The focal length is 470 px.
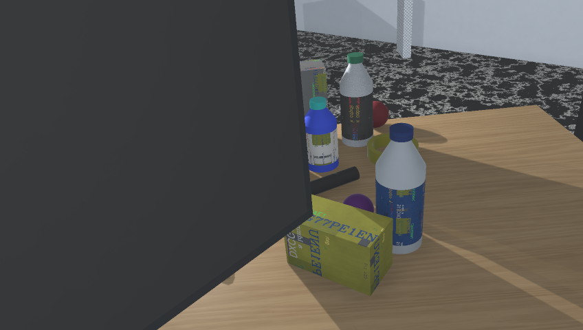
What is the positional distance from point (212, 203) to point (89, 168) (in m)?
0.12

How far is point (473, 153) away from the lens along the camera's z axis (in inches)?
34.46

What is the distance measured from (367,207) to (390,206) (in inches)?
2.91

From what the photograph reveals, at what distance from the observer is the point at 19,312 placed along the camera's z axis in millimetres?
308

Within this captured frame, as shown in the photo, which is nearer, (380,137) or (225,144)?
(225,144)

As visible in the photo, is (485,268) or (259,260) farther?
(259,260)

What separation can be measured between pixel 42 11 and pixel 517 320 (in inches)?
21.96

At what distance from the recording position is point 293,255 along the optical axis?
2.122 ft

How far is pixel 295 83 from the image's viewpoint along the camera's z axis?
1.438ft

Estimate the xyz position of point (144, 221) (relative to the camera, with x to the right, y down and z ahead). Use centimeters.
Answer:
(-11.3, 4.4, 35.9)

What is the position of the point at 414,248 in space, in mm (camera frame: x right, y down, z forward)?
(174, 118, 658)

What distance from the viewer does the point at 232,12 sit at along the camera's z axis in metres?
0.36

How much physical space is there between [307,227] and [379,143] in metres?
0.38

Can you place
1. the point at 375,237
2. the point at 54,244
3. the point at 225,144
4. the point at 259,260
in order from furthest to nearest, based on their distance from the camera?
1. the point at 259,260
2. the point at 375,237
3. the point at 225,144
4. the point at 54,244

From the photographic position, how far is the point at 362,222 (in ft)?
1.96

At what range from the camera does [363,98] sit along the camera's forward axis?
0.89 m

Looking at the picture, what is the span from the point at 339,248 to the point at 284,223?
0.13 metres

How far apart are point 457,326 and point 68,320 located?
41.7 cm

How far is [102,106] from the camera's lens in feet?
1.01

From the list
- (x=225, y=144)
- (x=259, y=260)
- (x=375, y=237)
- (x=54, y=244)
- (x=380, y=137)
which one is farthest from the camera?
(x=380, y=137)

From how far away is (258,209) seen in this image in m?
0.45

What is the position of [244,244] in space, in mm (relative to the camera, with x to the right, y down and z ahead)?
(-46, 77, 451)

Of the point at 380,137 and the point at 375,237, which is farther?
the point at 380,137
